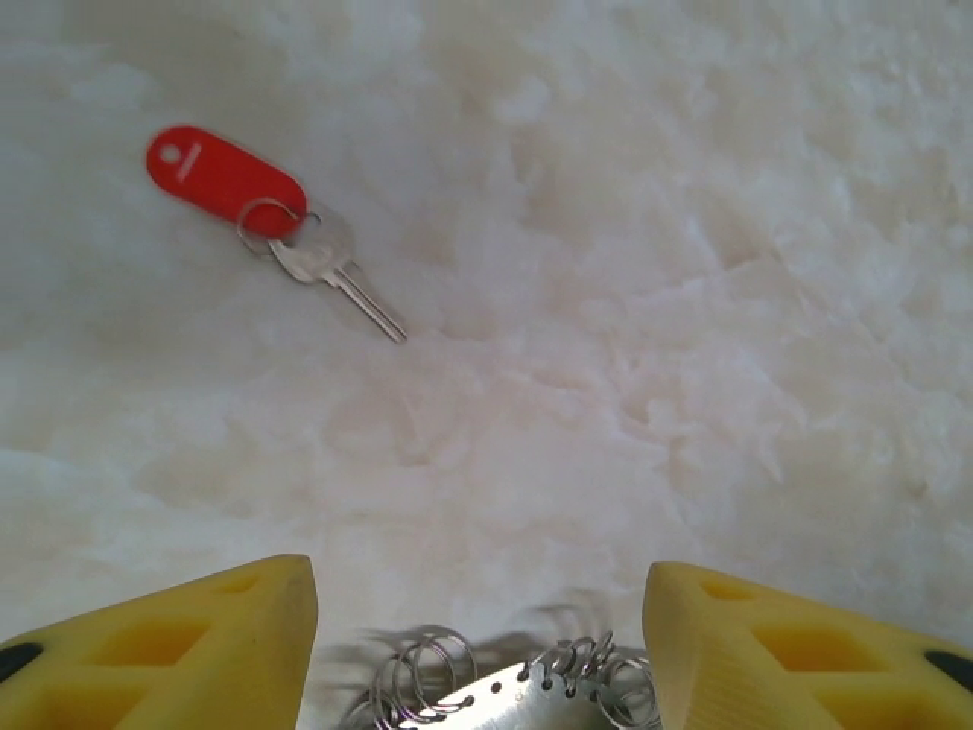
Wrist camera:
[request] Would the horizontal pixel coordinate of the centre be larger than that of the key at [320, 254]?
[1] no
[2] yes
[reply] 2
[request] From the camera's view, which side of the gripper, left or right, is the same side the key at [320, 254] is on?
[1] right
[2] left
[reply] 2
